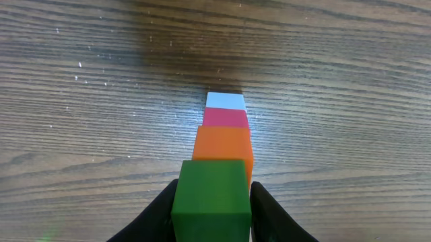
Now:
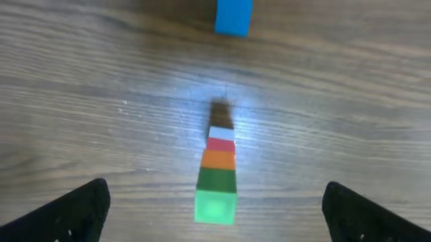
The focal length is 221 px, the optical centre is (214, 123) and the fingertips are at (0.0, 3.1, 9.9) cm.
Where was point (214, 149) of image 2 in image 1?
[216, 124]
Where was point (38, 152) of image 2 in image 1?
out of view
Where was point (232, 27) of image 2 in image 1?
out of view
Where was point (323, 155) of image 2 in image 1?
[368, 122]
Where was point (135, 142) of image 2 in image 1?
[106, 122]
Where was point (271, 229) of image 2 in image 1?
[295, 218]
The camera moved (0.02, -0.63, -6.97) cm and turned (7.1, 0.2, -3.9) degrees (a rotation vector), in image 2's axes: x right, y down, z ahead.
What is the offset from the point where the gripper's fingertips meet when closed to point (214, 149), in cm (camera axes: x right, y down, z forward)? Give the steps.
Match in image 1: (216, 124)
Lens distortion: small
Corrected for the turn = (216, 124) rotated by (-7.1, -0.2, 3.9) degrees = (214, 152)
Parallax in y = 152 − 149 = 3 px, too small to triangulate
Depth ≈ 18.3 cm
Right of the camera = (x − centre x) × depth ÷ focal length = (214 − 214) × 18.3 ÷ 221 = 0.0 cm
Down from the camera = (y − centre y) × depth ÷ focal length = (149 − 123) × 18.3 ÷ 221 = 2.2 cm
Offset = (right, down, depth) − fingertips = (0.0, 2.2, 18.3) − (0.0, 3.1, 9.9) = (0.0, -0.9, 8.4) cm
Would the fingertips close on that exact spot? no
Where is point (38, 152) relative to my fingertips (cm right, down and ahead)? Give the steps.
Match in image 1: out of view, so can't triangulate
Depth ≈ 24.9 cm
Right of the camera ≈ -20.1 cm
Down from the camera ≈ 3.3 cm
Offset = (right, down, depth) − fingertips = (-20.1, 3.3, 24.9) − (0.0, 3.1, 9.9) = (-20.1, 0.2, 15.0) cm
Would the fingertips close on that exact spot? no
